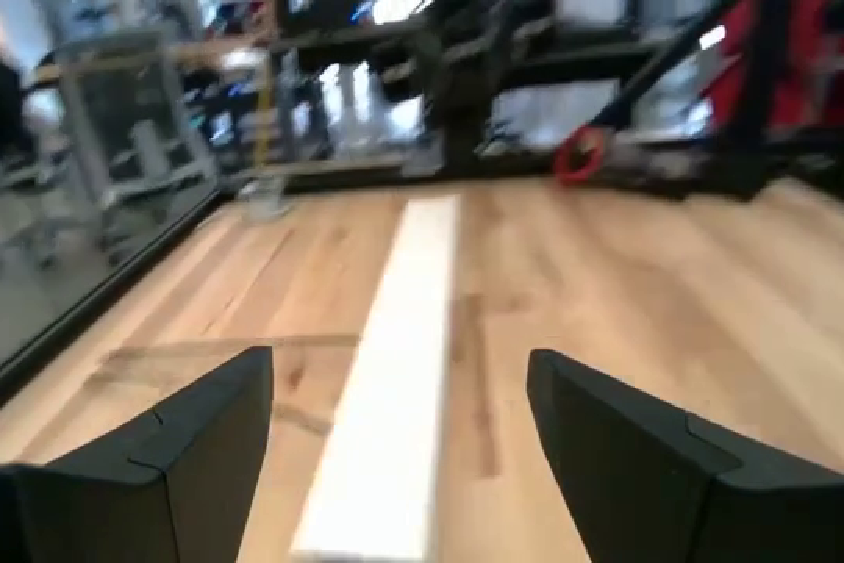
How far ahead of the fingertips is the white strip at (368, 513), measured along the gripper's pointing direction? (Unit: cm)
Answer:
~7.8 cm
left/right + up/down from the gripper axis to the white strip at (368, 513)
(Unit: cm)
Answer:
0.9 cm left, 11.4 cm down
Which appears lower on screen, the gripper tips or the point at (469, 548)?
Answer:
the point at (469, 548)
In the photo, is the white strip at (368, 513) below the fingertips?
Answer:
yes
